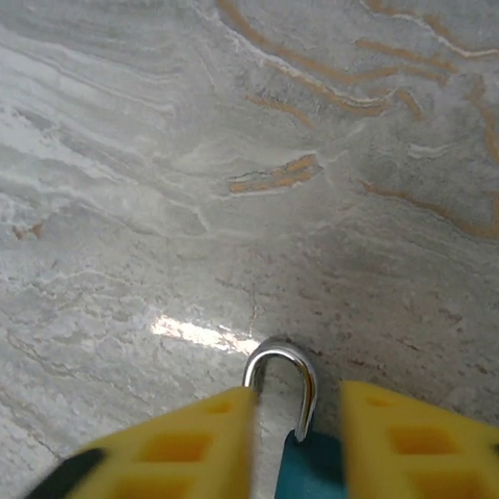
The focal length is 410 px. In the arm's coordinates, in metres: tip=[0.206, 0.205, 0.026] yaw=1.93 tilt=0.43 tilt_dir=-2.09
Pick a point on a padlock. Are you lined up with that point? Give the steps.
Padlock: at (313, 386)
Going straight down, the gripper lands at: (311, 383)
Error right in the image ≈ 0.001 m
Error up in the image ≈ -0.001 m
Image right, in the arm's axes = (cos(yaw), sin(yaw)) = (cos(1.93), sin(1.93)) = (-0.352, 0.936)
Image up, in the arm's axes = (-sin(yaw), cos(yaw)) = (-0.936, -0.352)
Move = error right · image right + error up · image up = 0.001 · (-0.352, 0.936) + (-0.001) · (-0.936, -0.352) = (0.001, 0.001) m
New position = tip + move = (0.206, 0.205) + (0.001, 0.001) = (0.207, 0.206) m
Distance to move = √(0.001² + 0.001²) = 0.001 m
Lined up (within 0.02 m)? 0.001 < 0.02, so yes
